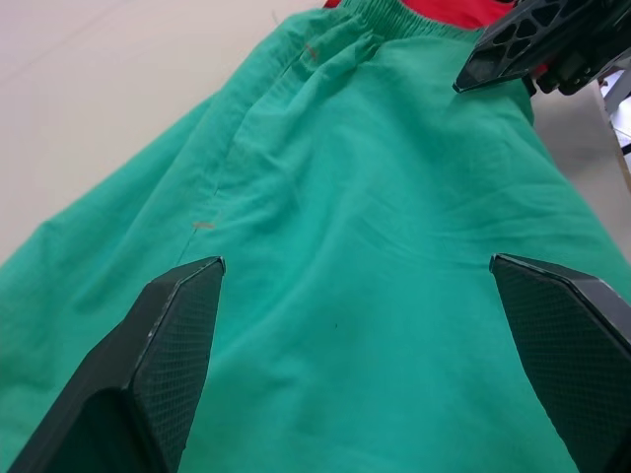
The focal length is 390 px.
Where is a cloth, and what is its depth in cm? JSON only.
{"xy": [365, 354], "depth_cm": 14.1}
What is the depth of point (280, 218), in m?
0.172
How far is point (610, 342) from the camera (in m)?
0.061
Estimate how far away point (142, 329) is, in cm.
6.4
